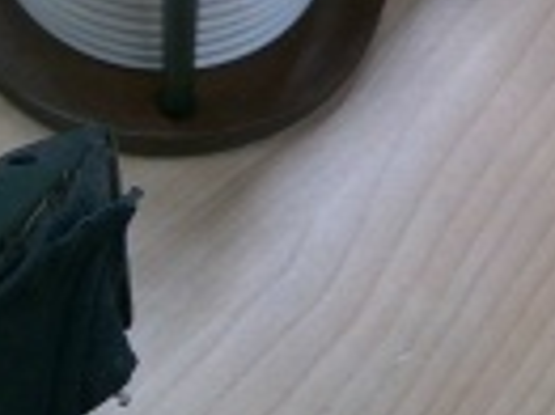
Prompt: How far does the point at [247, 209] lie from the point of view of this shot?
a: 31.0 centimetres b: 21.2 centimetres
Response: b: 21.2 centimetres

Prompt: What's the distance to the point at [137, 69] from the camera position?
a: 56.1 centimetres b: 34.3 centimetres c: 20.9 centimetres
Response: c: 20.9 centimetres

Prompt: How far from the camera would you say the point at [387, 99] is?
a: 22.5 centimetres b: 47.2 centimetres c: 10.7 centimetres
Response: a: 22.5 centimetres

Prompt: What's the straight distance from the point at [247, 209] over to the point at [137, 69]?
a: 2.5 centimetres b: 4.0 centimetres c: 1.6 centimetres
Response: b: 4.0 centimetres

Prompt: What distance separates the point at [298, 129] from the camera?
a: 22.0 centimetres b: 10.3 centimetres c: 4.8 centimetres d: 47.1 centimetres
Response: a: 22.0 centimetres

